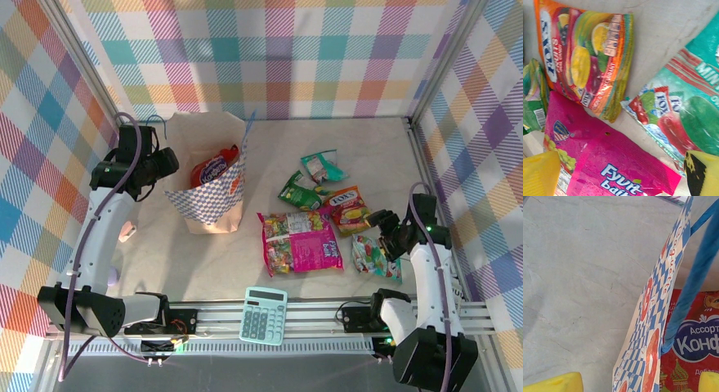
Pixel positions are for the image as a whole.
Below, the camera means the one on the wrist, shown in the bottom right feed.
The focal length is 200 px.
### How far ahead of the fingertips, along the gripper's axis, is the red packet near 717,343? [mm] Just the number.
150

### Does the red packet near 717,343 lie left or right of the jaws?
right

